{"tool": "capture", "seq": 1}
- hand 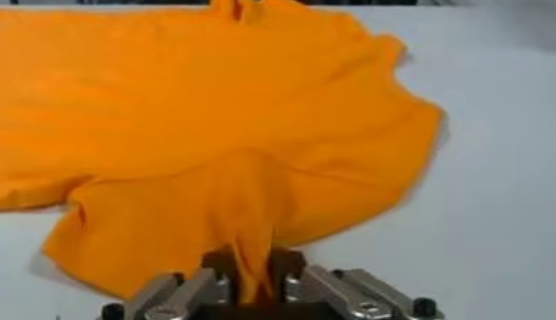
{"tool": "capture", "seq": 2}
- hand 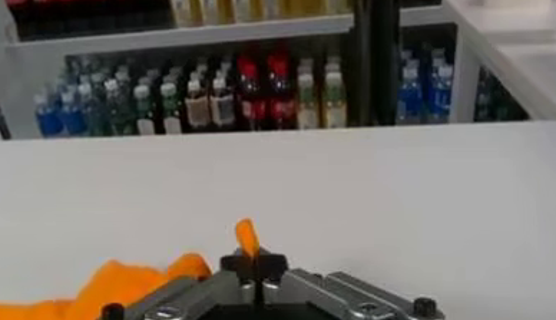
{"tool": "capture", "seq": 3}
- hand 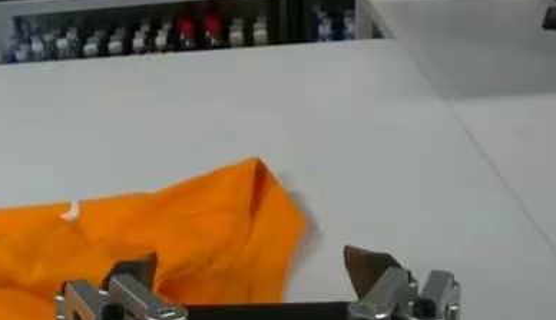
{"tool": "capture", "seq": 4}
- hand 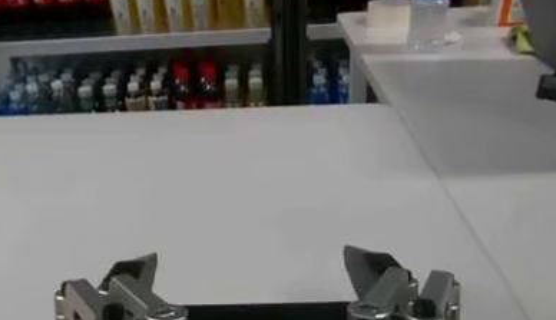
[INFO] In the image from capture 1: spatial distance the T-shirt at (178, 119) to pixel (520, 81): 30.6cm.
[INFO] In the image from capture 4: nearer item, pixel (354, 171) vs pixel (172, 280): Pixel (172, 280).
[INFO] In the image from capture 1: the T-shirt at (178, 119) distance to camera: 36.6cm.
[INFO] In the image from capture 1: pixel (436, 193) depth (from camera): 29.2cm.
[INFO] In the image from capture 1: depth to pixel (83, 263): 23.7cm.
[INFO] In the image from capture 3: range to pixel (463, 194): 35.8cm.
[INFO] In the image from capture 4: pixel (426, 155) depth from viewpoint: 51.1cm.
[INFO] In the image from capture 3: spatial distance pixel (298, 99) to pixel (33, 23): 138.5cm.
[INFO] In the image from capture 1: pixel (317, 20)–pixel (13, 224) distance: 42.8cm.
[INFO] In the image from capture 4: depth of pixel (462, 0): 129.4cm.
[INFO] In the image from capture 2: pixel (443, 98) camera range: 115.5cm.
